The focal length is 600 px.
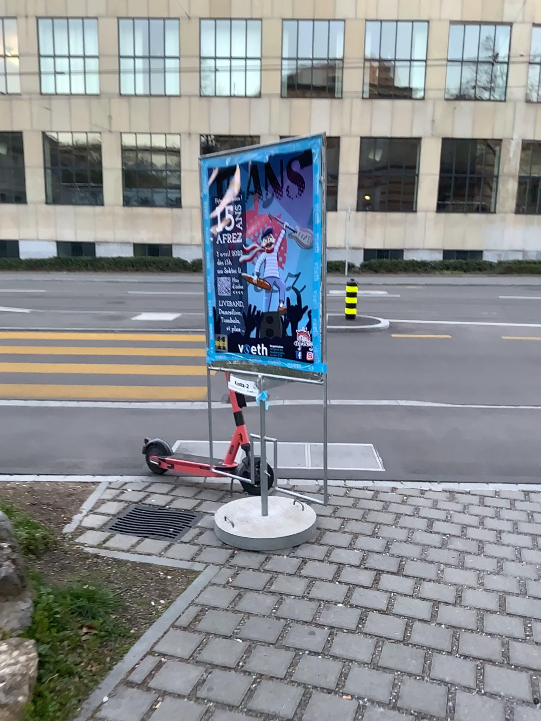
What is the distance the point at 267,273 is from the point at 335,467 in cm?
193

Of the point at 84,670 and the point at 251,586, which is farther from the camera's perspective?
the point at 251,586

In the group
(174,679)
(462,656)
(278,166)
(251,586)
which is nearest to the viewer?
(174,679)

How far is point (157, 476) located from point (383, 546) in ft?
6.27

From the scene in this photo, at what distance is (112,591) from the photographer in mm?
2863

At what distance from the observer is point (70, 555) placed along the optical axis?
10.5 feet

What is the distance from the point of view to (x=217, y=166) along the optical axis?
355cm

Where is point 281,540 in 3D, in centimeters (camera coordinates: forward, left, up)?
(334, -7, -105)

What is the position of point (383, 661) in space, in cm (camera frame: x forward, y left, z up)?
(235, -45, -122)

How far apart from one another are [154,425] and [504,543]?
260 centimetres

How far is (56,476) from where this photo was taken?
452 cm

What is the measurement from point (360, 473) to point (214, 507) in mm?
1255

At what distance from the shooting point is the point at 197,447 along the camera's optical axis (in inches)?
183

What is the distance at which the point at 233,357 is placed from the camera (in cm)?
364

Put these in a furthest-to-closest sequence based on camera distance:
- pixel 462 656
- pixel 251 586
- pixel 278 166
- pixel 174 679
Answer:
pixel 278 166
pixel 251 586
pixel 462 656
pixel 174 679

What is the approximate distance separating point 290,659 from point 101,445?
270 cm

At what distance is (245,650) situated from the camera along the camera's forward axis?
7.89 feet

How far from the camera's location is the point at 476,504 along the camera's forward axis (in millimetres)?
3984

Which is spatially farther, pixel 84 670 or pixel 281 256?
pixel 281 256

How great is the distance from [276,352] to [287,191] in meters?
0.89

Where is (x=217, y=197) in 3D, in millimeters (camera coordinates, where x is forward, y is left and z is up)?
(3570, 313, 929)

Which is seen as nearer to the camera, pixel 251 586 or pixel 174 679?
pixel 174 679

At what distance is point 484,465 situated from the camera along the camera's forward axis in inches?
189
